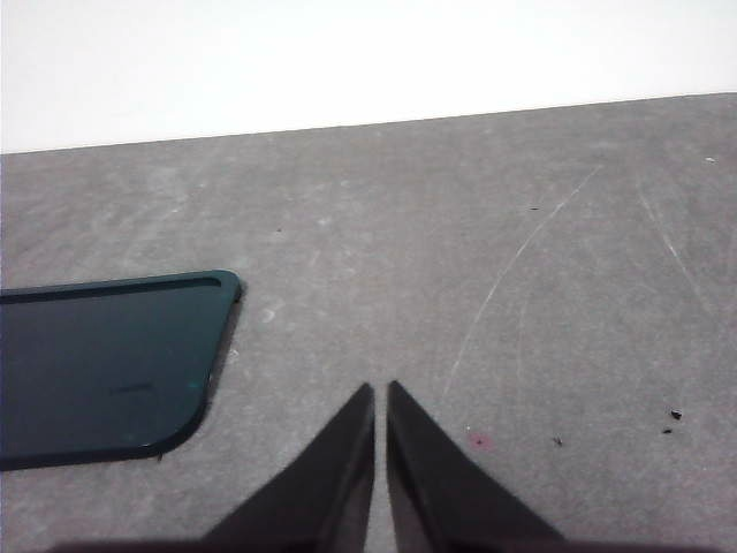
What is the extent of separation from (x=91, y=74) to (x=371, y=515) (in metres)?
0.649

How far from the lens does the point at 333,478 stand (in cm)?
8.0

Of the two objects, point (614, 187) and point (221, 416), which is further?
point (614, 187)

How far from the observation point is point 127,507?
0.782 ft

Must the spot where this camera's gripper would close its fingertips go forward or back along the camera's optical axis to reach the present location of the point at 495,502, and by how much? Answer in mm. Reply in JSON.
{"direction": "back", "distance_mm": 50}

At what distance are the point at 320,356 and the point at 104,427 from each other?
121mm

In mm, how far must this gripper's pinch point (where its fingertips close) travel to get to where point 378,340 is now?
202

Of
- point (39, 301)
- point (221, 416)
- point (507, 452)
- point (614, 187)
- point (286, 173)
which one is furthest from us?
point (286, 173)

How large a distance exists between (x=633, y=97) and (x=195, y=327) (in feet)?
2.058

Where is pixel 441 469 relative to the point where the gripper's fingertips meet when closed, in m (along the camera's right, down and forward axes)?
(0.009, 0.001, -0.041)

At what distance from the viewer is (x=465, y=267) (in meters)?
0.387

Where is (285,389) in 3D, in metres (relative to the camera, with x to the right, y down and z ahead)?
(-0.052, 0.065, 0.294)

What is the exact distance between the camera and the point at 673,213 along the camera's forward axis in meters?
0.432

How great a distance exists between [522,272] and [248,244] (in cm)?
22.6

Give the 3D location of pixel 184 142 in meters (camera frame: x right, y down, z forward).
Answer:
(-0.254, -0.175, 0.687)

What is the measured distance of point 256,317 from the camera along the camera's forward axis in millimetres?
354

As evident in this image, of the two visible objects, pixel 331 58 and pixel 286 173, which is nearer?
pixel 286 173

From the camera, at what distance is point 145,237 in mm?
464

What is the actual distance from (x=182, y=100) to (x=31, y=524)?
1.815 feet

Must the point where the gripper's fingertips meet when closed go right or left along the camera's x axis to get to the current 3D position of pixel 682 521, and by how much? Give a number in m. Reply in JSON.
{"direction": "right", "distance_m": 0.124}

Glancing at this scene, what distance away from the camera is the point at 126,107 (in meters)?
0.667

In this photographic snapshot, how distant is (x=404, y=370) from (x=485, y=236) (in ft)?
0.548

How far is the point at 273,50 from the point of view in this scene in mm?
636

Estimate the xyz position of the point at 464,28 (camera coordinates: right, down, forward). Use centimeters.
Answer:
(10.5, -29.8, 63.0)

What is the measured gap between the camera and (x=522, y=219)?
444 mm

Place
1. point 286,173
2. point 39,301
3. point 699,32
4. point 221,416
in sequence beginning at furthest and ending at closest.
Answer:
point 699,32 > point 286,173 > point 39,301 > point 221,416
